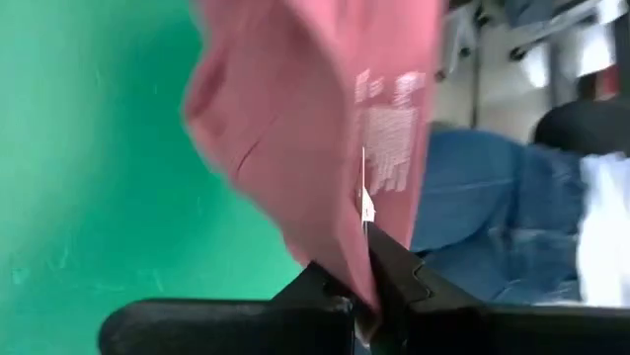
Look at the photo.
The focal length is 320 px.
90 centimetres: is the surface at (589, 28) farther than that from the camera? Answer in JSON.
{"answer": true}

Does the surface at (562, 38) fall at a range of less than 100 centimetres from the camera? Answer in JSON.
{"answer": false}

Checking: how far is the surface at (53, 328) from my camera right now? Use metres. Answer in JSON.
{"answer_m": 0.160}

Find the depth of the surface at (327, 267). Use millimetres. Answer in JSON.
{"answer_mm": 71}

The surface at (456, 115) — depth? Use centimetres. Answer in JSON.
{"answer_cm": 179.2}

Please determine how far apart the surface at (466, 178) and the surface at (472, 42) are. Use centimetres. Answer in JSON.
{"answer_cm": 181.0}

